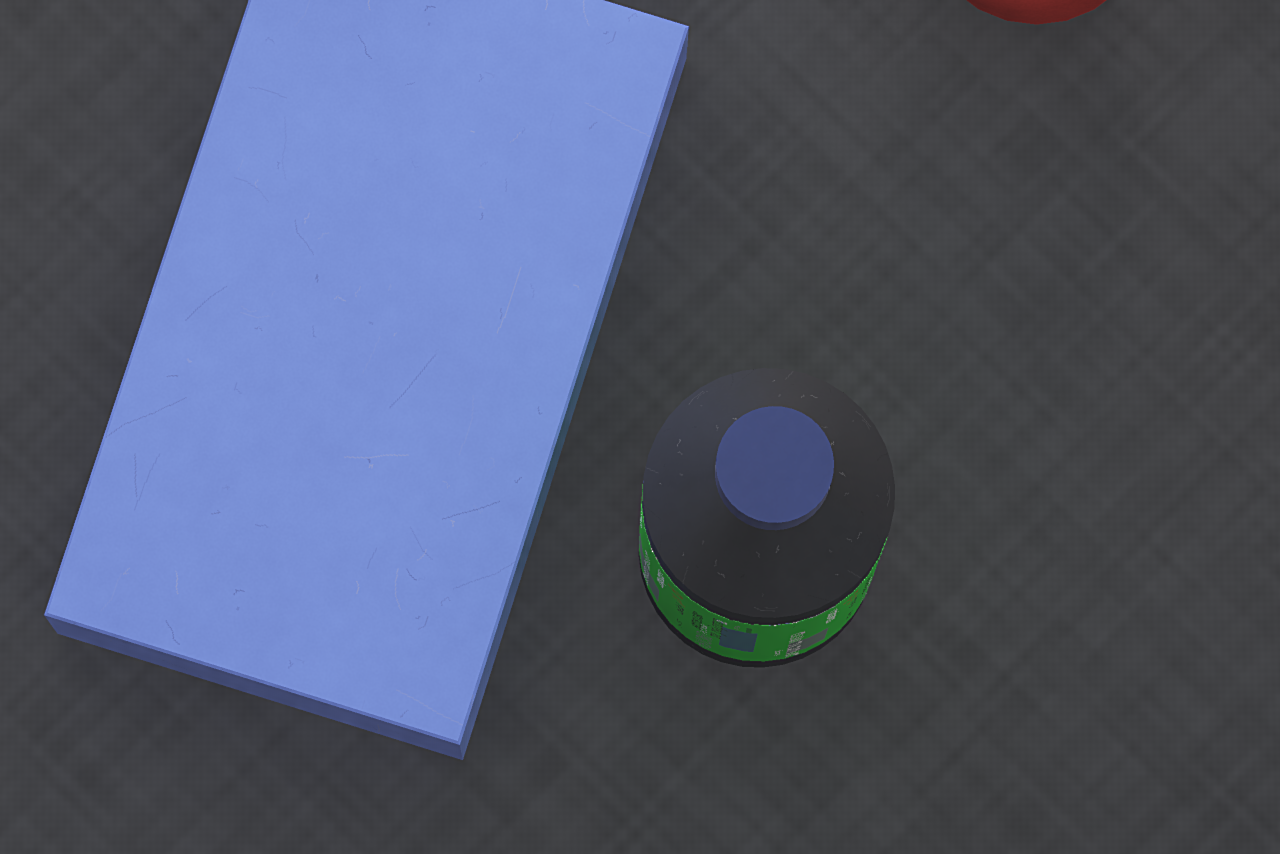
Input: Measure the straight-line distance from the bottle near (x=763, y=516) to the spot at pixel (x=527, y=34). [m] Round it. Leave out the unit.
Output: 0.2
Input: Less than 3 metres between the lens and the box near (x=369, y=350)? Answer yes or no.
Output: yes
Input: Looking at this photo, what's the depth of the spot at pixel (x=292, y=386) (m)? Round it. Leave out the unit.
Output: 1.5
